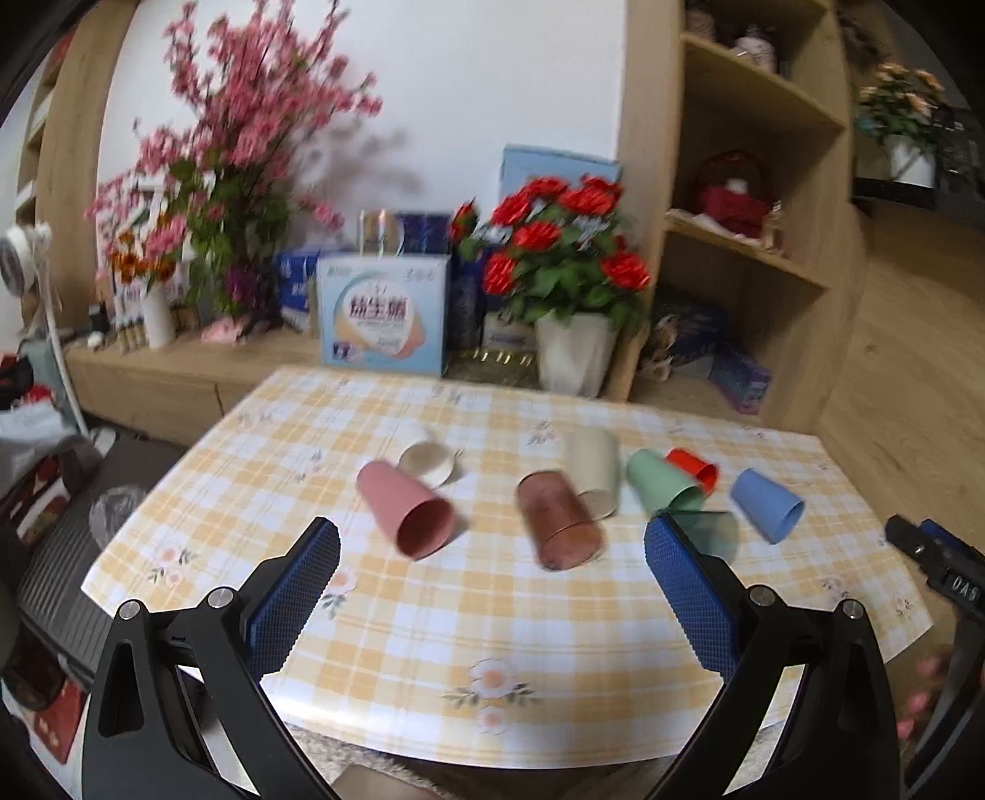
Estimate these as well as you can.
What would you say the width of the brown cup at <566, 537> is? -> about 5.9 cm
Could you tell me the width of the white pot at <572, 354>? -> about 13.7 cm
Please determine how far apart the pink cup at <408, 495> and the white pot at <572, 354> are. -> about 43.7 cm
